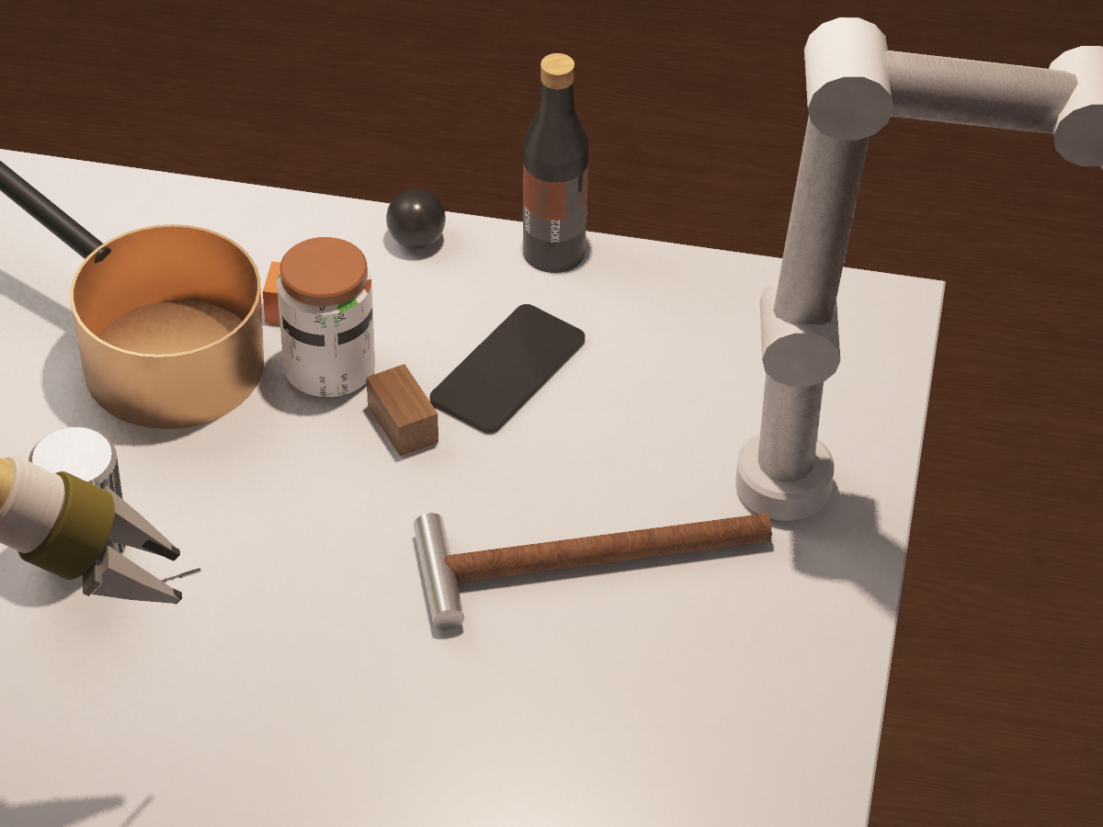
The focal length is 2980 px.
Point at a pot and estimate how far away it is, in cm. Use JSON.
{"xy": [159, 316], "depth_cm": 276.7}
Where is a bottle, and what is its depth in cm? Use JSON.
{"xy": [555, 174], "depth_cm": 272.9}
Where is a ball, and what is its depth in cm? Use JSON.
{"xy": [415, 218], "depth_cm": 279.9}
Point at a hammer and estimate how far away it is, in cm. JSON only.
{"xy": [562, 554], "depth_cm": 254.8}
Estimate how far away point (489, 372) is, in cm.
271.7
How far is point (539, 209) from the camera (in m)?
2.77
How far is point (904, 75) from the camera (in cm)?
227.7
